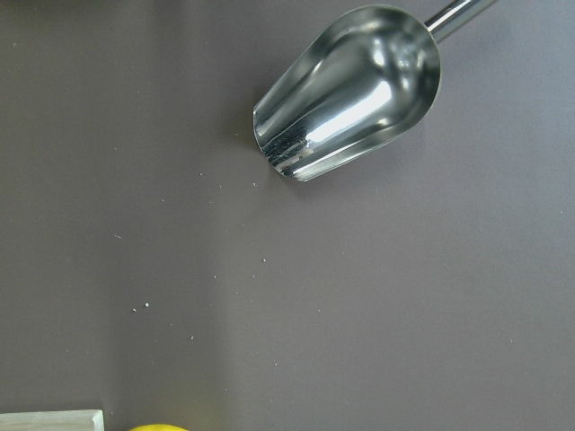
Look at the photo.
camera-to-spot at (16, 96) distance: 33.5 cm
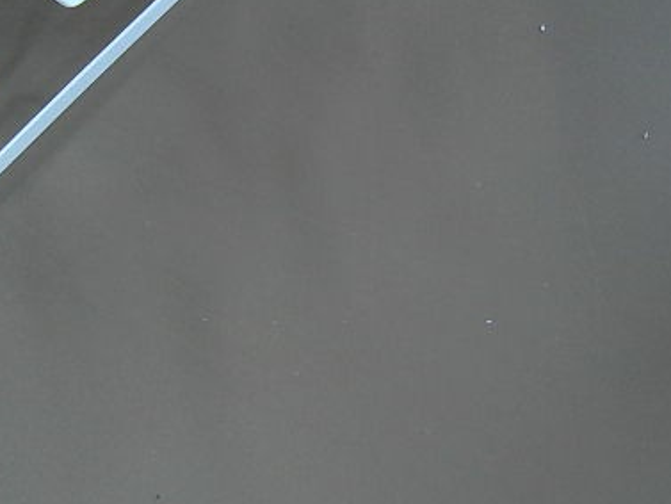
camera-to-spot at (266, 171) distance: 36.4 cm
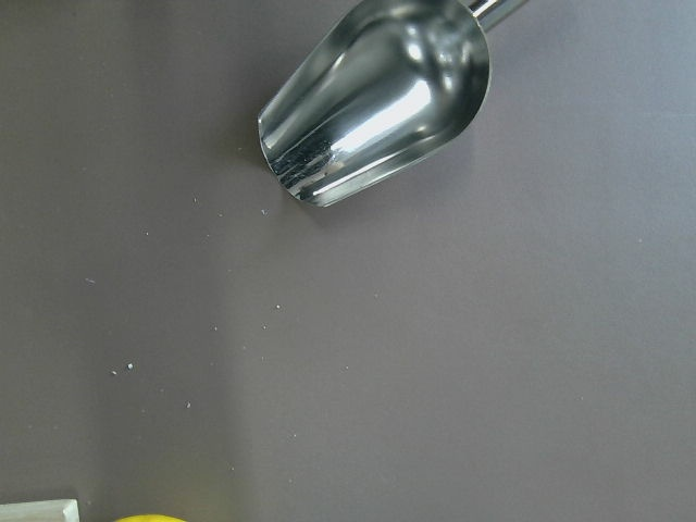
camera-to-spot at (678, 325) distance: 35.4 cm
